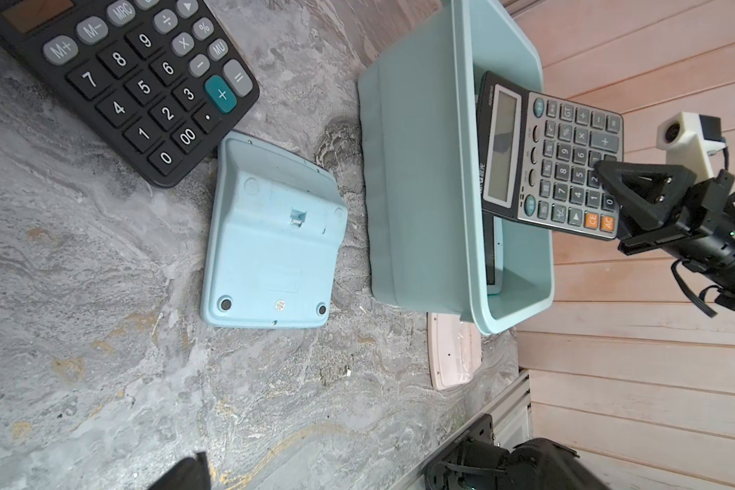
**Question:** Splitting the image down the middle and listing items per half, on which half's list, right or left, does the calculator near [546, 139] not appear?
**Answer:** Left

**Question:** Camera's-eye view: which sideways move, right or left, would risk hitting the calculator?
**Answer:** Right

